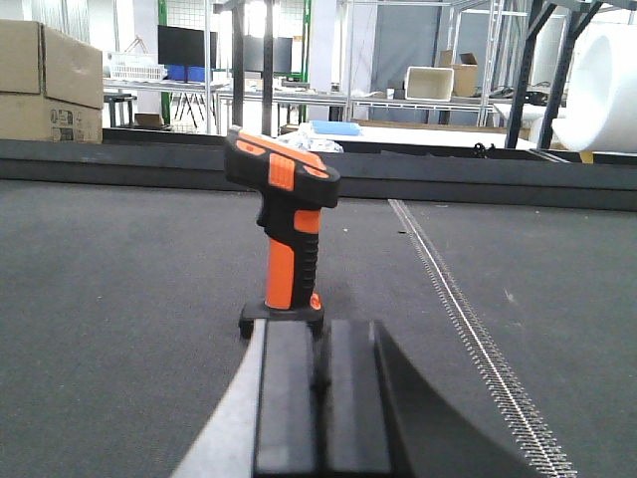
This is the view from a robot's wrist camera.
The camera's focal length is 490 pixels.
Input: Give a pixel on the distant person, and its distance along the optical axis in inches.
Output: Distant person not found.
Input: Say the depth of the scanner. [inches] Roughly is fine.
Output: ~17 in.
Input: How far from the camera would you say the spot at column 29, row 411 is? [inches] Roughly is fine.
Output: ~14 in.
